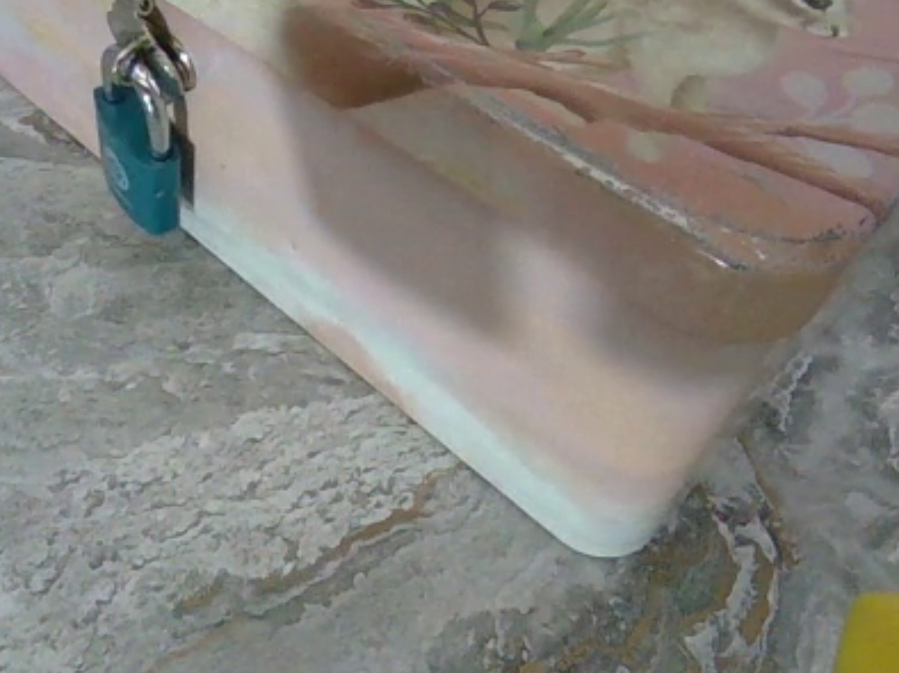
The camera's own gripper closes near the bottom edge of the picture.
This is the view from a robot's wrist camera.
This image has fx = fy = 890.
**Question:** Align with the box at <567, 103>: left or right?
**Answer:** right

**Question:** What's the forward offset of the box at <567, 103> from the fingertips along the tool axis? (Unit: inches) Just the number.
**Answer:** 2

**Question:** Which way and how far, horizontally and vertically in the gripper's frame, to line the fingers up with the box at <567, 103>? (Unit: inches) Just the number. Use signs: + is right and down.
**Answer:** 1, -2

